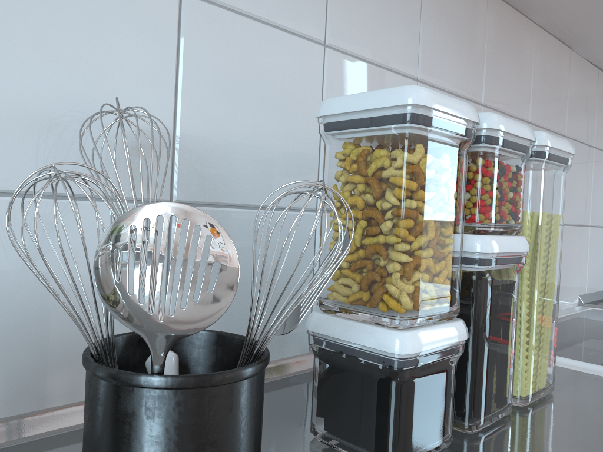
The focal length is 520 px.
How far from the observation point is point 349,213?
378 millimetres

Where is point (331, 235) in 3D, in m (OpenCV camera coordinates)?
(0.03, 0.01, 0.39)

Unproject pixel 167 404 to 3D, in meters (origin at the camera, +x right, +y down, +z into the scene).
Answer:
(-0.05, 0.08, 0.23)

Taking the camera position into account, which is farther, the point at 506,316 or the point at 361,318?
the point at 506,316

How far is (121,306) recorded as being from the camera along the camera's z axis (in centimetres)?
21

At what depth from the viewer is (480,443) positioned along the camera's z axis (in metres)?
0.41

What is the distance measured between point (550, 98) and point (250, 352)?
0.97m

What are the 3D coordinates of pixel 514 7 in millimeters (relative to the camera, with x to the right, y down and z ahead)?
(397, -370, 907)

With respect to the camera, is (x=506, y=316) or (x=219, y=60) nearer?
(x=506, y=316)

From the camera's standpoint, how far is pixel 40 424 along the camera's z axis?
38 cm

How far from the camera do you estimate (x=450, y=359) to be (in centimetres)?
38

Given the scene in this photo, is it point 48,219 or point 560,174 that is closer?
point 48,219

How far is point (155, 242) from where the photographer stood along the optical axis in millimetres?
339

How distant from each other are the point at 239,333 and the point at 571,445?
0.30m

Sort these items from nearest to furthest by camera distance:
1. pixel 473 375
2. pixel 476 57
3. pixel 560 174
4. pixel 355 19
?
pixel 473 375 < pixel 560 174 < pixel 355 19 < pixel 476 57

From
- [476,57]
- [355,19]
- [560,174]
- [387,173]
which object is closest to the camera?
[387,173]

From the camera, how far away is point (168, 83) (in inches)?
17.8

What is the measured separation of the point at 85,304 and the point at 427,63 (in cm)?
56

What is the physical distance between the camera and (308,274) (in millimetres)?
234

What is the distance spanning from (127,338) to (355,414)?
0.56ft

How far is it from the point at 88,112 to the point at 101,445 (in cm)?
26

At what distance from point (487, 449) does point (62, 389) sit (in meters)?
0.33

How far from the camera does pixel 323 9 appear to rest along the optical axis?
22.8 inches
